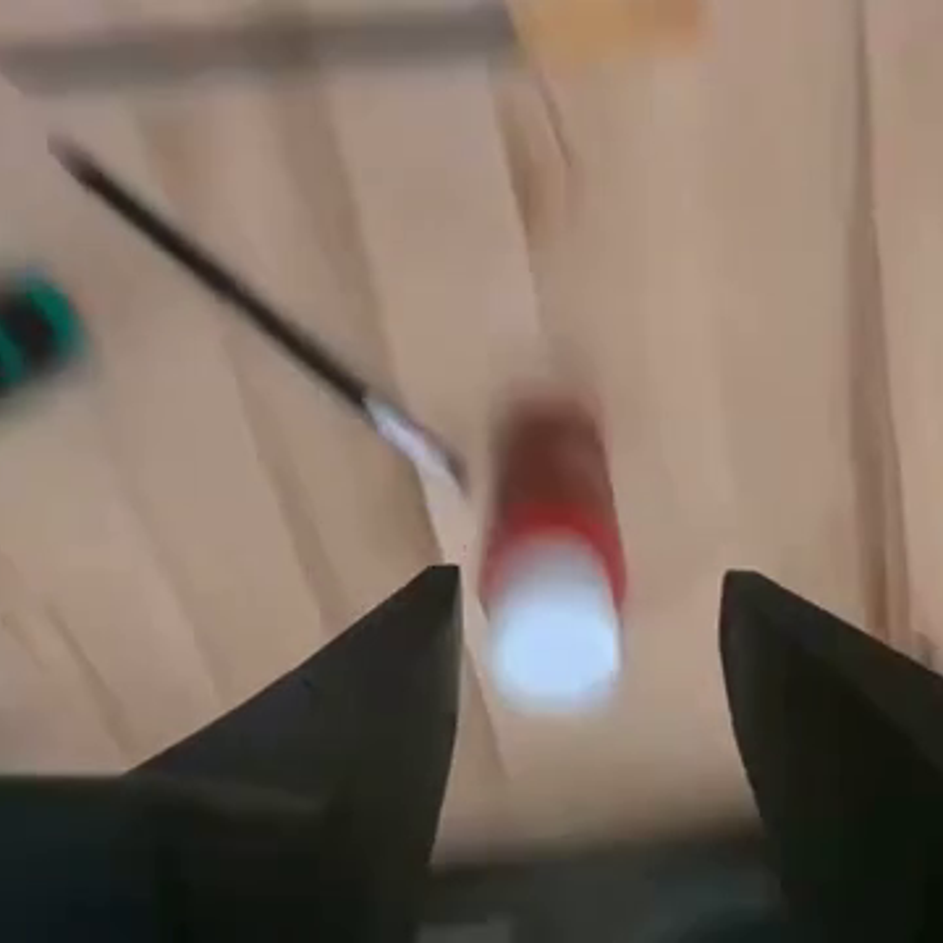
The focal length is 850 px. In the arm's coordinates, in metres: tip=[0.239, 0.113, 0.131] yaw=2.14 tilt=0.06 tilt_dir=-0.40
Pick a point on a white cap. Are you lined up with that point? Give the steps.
White cap: at (556, 632)
Spot straight below the gripper: (585, 348)
Offset right in the picture ≈ -0.006 m
Offset up in the picture ≈ -0.034 m
Picture right, in the arm's axes = (cos(yaw), sin(yaw)) = (cos(2.14), sin(2.14)) = (-0.539, 0.842)
Picture up, in the arm's axes = (-sin(yaw), cos(yaw)) = (-0.842, -0.539)
Move = offset right × picture right + offset up × picture up = -0.006 × (-0.539, 0.842) + (-0.034) × (-0.842, -0.539) = (0.032, 0.013) m
Goal = tip + move = (0.239, 0.113) + (0.032, 0.013) = (0.271, 0.126) m
Distance to move = √(0.032² + 0.013²) = 0.035 m
Lined up (within 0.02 m)? 0.035 ≥ 0.02, so no
